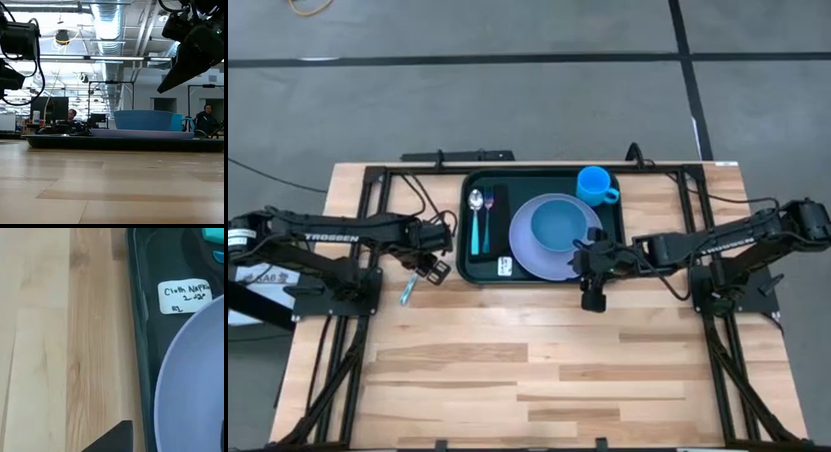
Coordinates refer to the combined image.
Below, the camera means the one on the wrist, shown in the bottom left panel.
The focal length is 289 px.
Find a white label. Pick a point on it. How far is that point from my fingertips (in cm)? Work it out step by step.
Where the fingertips would meet: pixel (178, 430), depth ~ 10.9 cm
White label: pixel (183, 294), depth ~ 27.0 cm
Ahead = object depth - fingertip depth = 27.0 - 10.9 = 16.1 cm
Right of the fingertips ~ 2.1 cm
Down from the fingertips ~ -10.0 cm
Distance = sqrt(ahead**2 + right**2 + down**2) = sqrt(16.1**2 + 2.1**2 + (-10.0)**2) = 19.1 cm
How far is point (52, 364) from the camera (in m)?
0.233
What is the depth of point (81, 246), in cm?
29.0
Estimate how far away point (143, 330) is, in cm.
24.0
